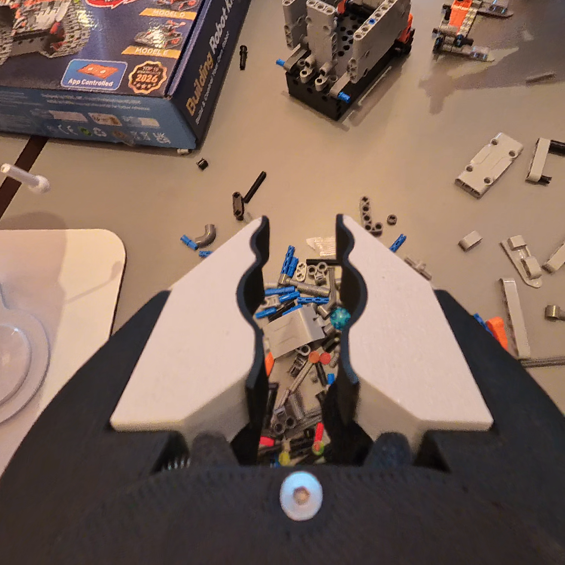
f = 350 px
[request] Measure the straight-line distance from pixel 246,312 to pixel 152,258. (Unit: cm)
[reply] 23
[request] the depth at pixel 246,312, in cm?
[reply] 9
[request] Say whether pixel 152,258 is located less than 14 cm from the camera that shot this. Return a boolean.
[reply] false
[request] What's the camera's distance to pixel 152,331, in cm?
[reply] 8
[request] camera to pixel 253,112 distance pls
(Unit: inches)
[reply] 12
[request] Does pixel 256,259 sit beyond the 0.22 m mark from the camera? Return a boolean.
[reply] false
